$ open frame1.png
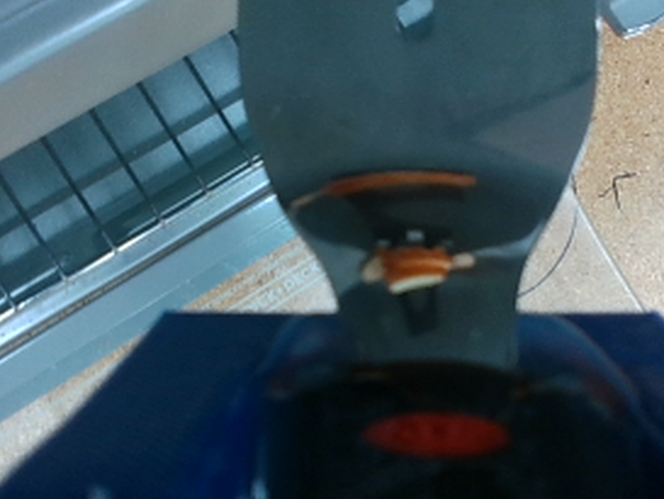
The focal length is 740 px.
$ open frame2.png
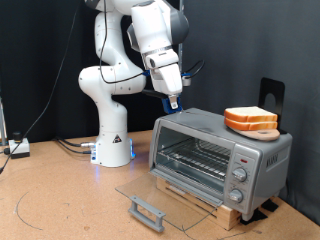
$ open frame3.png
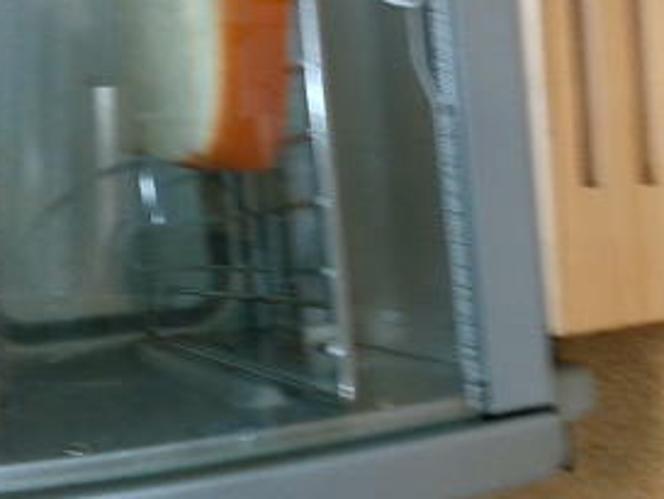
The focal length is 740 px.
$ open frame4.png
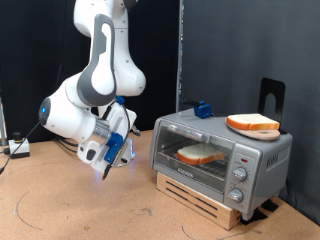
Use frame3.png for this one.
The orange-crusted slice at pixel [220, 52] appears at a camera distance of 19.7 cm.
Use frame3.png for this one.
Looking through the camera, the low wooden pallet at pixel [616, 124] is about 23.3 cm away.
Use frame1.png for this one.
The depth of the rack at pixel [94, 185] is 24.8 cm.
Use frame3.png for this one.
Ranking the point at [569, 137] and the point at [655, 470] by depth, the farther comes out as the point at [655, 470].
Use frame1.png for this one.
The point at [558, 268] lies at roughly 41.2 cm from the camera.
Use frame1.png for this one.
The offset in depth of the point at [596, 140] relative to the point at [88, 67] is 26.7 cm.
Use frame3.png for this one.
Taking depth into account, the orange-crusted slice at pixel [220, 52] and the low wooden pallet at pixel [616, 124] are 12.5 cm apart.
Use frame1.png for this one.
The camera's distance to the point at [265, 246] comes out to 32.3 cm.
